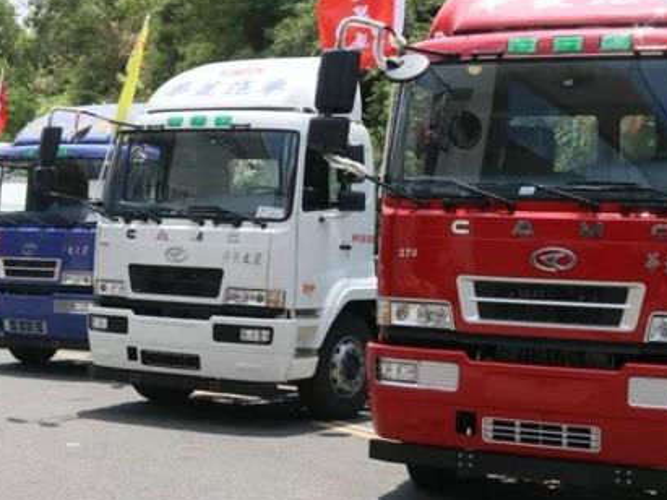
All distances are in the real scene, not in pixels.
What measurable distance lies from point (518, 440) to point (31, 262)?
8.02m

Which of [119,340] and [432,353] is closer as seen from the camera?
[432,353]

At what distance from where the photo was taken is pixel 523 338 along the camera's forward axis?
6.70m

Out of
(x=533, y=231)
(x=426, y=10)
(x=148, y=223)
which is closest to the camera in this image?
(x=533, y=231)

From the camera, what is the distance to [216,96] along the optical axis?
10904 mm

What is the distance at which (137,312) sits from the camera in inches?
413

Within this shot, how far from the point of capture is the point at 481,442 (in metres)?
6.83

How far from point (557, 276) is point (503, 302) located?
33 centimetres

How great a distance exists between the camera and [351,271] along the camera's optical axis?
1094cm

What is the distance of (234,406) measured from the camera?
1179 cm

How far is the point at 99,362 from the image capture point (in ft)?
34.8

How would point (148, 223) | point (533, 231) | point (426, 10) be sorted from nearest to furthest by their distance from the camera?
point (533, 231) → point (148, 223) → point (426, 10)

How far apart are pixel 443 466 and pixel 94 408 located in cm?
519

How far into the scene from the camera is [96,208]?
1081 centimetres

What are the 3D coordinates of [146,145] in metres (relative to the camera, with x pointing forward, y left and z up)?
(10.72, 1.61, 0.90)

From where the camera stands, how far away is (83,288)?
1329 cm

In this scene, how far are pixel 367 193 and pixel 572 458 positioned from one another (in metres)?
4.86

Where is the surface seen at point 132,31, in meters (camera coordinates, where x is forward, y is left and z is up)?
(37.62, 6.10, 6.62)

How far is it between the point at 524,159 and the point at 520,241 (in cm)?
52

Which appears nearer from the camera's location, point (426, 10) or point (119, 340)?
point (119, 340)

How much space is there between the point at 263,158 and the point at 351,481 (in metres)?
3.16

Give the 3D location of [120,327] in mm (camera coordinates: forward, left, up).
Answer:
(10430, 1784, -648)

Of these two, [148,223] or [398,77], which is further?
[148,223]
